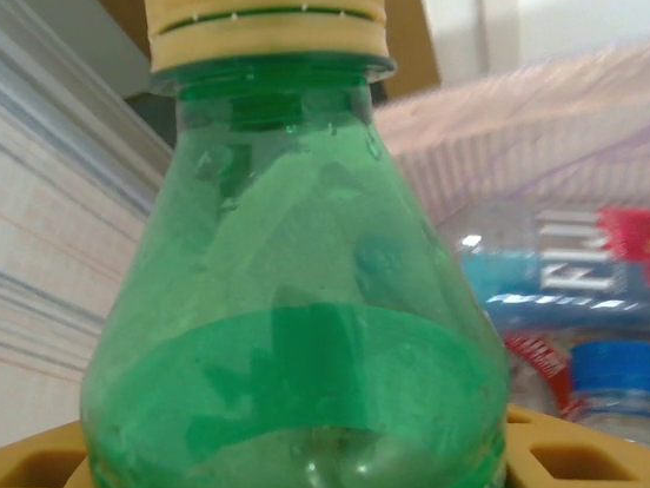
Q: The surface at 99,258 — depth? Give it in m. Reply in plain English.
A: The surface at 99,258 appears at a camera distance of 0.335 metres.
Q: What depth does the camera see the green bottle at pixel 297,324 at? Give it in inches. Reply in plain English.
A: The green bottle at pixel 297,324 lies at roughly 1.9 inches from the camera.
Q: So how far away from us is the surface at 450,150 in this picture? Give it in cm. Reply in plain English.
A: The distance from the camera to the surface at 450,150 is 18.5 centimetres.
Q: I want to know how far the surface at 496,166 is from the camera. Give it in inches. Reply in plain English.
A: The z-distance from the camera to the surface at 496,166 is 7.5 inches.
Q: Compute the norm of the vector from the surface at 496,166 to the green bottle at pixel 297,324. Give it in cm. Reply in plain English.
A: The distance separating the surface at 496,166 and the green bottle at pixel 297,324 is roughly 16.5 centimetres.
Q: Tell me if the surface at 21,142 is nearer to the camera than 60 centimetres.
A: Yes
